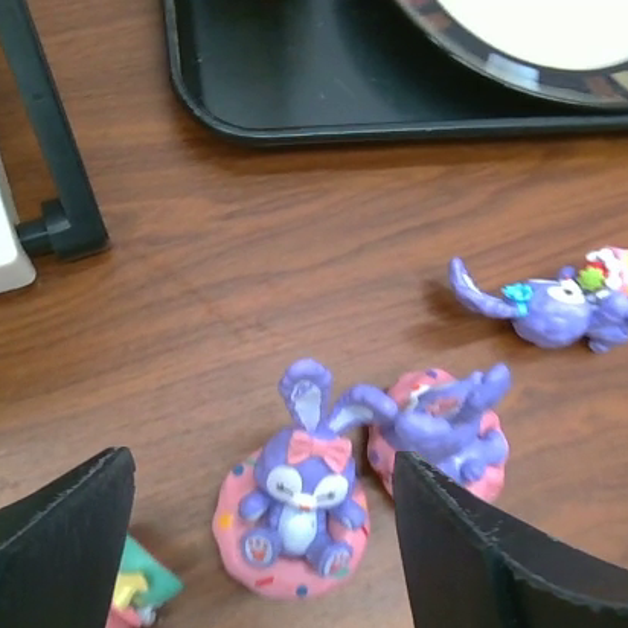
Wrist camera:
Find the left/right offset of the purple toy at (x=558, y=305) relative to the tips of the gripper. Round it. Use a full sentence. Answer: Centering the tool tip on the purple toy at (x=558, y=305) calls for a sideways translation of 12 centimetres to the right.
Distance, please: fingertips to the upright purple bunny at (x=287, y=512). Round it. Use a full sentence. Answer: Right now, the upright purple bunny at (x=287, y=512) is 7 centimetres from the gripper tips.
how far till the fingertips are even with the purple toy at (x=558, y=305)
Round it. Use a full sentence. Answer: The gripper's remaining advance to be level with the purple toy at (x=558, y=305) is 11 centimetres.
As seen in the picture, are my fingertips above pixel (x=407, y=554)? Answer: Yes.
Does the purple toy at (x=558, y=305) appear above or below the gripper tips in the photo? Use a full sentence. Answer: The purple toy at (x=558, y=305) appears above the gripper tips in the photo.
